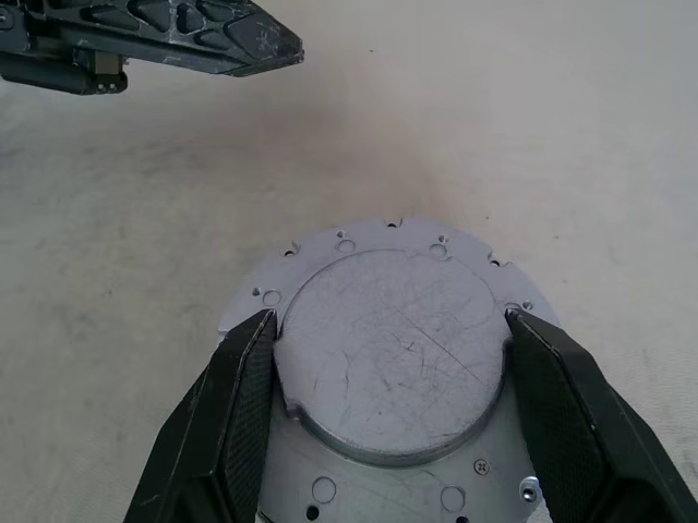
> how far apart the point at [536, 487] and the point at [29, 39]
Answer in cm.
17.4 centimetres
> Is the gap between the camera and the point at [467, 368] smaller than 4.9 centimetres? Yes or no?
no
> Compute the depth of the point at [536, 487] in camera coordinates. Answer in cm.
8.2 centimetres
